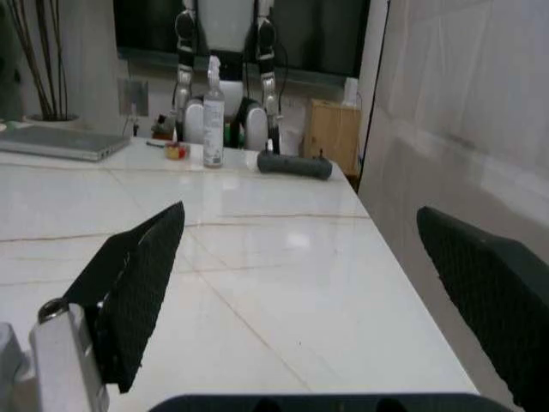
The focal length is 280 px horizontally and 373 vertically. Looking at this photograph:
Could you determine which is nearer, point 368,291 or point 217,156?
point 368,291

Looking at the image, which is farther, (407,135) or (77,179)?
(407,135)

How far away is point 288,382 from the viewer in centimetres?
28.4

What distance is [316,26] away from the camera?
2.19 metres

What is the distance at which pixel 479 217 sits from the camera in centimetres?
102.6

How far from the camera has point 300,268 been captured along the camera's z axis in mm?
445

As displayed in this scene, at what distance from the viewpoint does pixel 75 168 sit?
67.8 cm

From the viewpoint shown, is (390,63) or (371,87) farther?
(371,87)

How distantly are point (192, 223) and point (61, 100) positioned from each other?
8.713 feet

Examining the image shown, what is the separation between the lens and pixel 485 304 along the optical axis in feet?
0.30

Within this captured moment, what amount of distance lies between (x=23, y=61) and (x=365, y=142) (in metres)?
3.06

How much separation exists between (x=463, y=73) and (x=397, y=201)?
643 mm

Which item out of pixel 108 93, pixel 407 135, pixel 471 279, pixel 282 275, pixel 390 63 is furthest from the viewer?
pixel 108 93

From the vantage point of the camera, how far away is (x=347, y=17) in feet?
7.11

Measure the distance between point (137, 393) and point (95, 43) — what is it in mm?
2903

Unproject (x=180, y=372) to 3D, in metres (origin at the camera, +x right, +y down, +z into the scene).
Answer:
(-0.093, 0.125, 0.280)

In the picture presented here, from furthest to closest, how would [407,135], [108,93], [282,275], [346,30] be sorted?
[108,93] → [346,30] → [407,135] → [282,275]

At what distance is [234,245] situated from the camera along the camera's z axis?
0.48 metres

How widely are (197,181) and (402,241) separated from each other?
4.242 ft

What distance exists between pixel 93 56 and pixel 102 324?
3070 mm

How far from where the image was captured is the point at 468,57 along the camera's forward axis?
3.672ft

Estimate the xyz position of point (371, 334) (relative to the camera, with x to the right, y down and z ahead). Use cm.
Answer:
(12.5, 11.9, 34.7)

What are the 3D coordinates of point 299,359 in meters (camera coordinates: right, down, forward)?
(0.031, 0.126, 0.308)
